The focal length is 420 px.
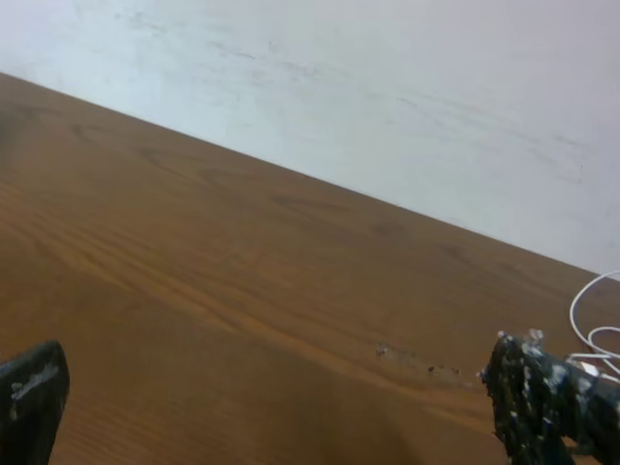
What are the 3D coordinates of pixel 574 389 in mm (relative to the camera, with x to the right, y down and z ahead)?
(44, 26, 74)

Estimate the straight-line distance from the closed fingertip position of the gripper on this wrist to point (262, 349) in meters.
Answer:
0.235

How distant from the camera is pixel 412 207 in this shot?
619 mm

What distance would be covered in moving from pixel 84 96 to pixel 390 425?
2.137ft

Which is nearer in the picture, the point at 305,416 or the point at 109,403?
the point at 109,403

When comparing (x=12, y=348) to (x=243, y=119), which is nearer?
(x=12, y=348)

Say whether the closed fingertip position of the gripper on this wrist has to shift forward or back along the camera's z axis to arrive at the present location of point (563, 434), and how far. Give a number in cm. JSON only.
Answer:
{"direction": "back", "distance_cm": 1.7}

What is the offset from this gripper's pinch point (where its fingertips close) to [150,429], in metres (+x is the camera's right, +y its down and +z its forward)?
(-0.086, 0.084, 0.149)

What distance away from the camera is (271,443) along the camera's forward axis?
0.260 metres

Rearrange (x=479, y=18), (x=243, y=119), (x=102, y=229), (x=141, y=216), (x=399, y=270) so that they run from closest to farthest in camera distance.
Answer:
(x=102, y=229) < (x=141, y=216) < (x=399, y=270) < (x=479, y=18) < (x=243, y=119)

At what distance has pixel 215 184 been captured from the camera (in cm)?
52.6

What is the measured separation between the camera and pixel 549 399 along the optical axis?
79mm

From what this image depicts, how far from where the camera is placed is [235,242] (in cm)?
43.1

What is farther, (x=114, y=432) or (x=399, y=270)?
(x=399, y=270)

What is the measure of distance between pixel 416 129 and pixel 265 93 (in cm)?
21.3

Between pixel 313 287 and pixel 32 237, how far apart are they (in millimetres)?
260

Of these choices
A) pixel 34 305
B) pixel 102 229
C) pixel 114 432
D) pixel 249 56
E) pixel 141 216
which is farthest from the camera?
pixel 249 56

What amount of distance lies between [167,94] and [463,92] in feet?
1.360

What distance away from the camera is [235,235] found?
0.441 metres

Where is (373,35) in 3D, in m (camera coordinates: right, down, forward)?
(0.079, -0.246, 0.531)

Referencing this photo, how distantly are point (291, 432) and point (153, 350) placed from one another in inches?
4.37

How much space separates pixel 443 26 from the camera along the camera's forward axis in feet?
1.686

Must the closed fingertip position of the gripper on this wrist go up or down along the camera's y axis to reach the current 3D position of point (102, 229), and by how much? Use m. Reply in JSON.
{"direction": "up", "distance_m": 0.037}

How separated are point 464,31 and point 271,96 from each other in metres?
0.252

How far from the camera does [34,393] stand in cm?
7.6

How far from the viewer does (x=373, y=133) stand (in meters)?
0.584

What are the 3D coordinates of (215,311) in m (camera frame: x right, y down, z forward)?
(-0.079, 0.065, 0.339)
